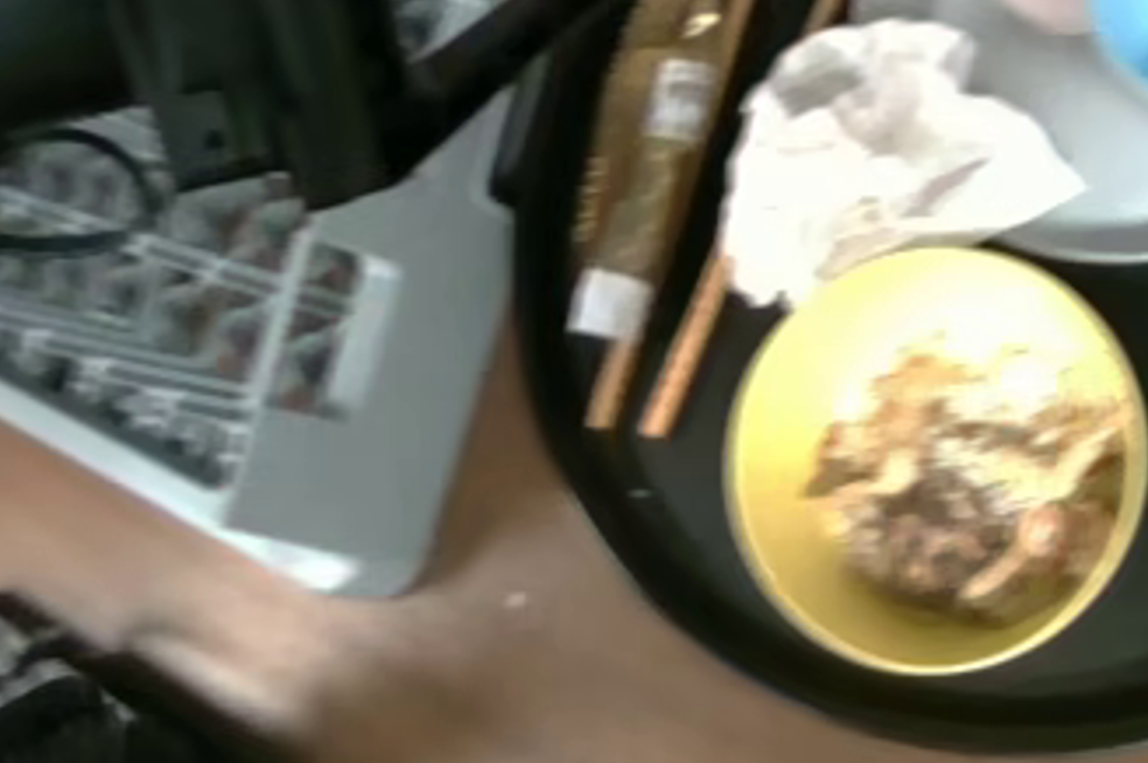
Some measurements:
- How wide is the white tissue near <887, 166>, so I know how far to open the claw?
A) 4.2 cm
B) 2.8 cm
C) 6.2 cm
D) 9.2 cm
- D
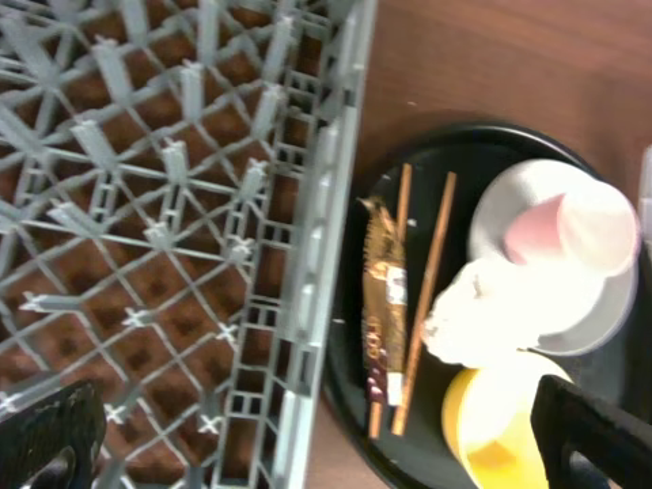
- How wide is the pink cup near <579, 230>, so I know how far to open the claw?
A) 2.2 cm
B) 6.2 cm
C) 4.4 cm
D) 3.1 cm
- B
